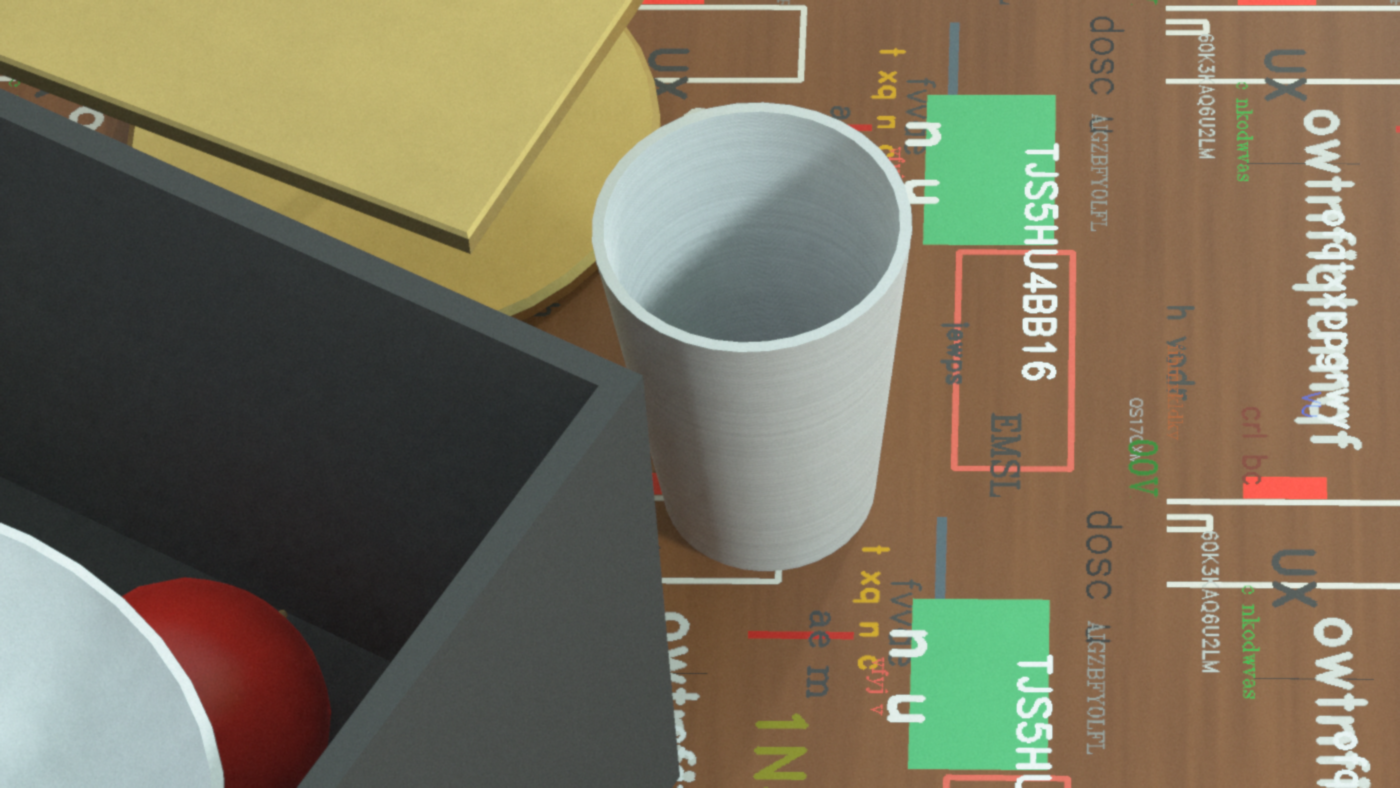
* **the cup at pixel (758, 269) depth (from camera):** 1.6 m
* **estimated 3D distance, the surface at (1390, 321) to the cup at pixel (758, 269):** 0.2 m
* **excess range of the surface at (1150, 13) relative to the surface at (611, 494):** 0.3 m
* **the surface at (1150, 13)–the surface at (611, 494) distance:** 0.3 m
